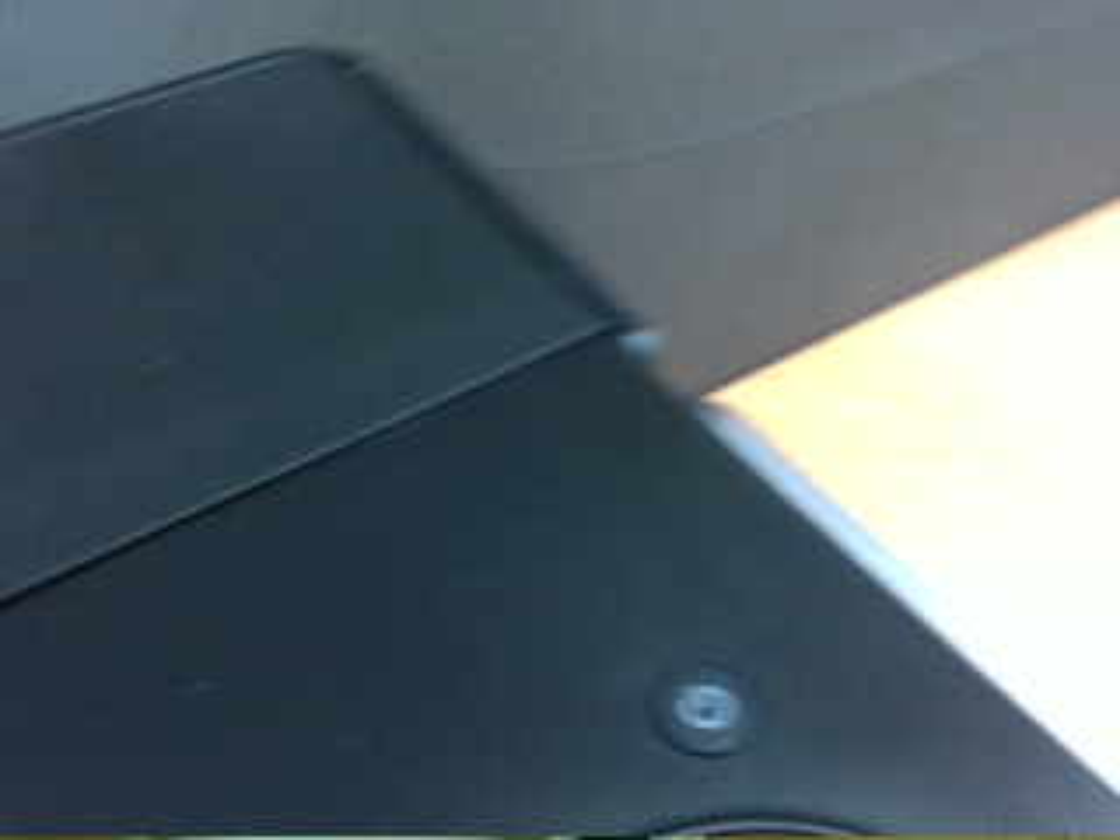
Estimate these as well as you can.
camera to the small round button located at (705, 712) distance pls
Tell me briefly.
The camera is separated from the small round button located at (705, 712) by 12.5cm.
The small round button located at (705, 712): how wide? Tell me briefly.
The width across the small round button located at (705, 712) works out to 1.2cm.
